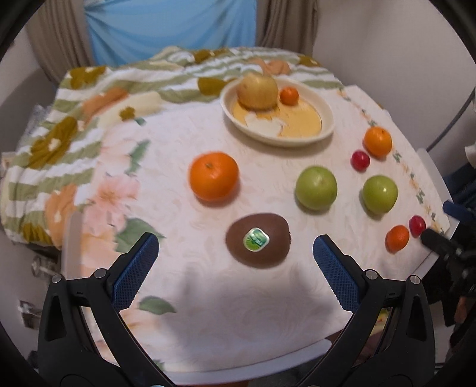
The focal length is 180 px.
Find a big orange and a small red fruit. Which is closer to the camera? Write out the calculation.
Big orange: at (214, 175), depth ≈ 19.1 cm
Small red fruit: at (360, 161), depth ≈ 23.8 cm
Depths: 19.1 < 23.8
Closer: big orange
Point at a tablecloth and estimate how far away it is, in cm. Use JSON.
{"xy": [184, 297], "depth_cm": 15.7}
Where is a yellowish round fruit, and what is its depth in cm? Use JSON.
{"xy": [258, 91], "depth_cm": 27.2}
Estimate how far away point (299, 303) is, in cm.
15.4
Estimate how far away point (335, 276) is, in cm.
7.6
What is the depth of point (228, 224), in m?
0.20
